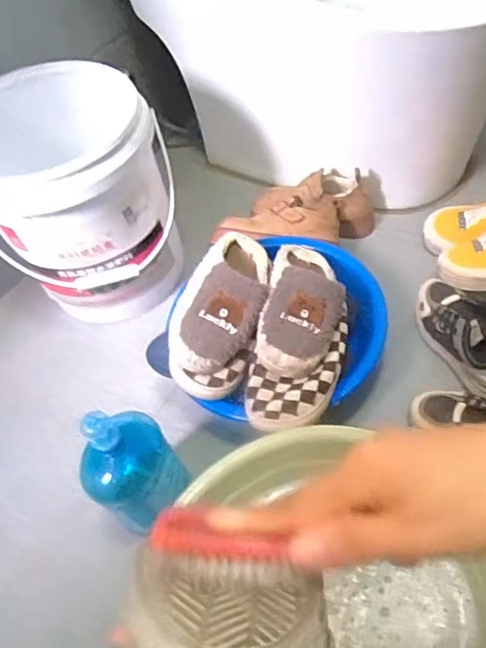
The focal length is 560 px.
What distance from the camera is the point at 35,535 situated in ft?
2.806

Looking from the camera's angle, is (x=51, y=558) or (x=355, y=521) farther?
(x=51, y=558)

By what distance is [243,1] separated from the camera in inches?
35.74

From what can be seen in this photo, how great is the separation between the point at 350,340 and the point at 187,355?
9.92 inches

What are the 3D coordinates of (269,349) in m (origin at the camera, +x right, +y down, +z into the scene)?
(0.039, 0.033, 0.752)

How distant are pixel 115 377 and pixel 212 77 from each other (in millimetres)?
569

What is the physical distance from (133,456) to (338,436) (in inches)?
9.82

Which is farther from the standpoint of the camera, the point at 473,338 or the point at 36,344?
the point at 36,344

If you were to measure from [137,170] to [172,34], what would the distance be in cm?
32.3

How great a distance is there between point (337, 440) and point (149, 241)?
0.472 m

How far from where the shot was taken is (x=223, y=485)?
0.683 m

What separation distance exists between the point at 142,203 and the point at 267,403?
0.384 meters

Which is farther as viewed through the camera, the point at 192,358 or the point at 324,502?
the point at 192,358

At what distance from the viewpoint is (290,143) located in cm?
110.9

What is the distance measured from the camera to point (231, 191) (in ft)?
3.902

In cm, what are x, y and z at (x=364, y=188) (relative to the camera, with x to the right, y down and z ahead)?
(22.7, -25.1, 100.9)

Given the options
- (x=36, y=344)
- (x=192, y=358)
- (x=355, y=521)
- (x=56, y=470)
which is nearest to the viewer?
(x=355, y=521)

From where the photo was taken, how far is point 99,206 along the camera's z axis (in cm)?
83.6

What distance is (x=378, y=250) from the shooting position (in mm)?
1038

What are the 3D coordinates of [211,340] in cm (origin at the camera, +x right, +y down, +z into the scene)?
(-3.8, 2.1, 77.7)

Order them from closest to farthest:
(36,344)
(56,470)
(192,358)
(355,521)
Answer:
(355,521) < (192,358) < (56,470) < (36,344)

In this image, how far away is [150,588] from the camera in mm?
267

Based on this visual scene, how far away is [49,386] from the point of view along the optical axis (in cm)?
101.1
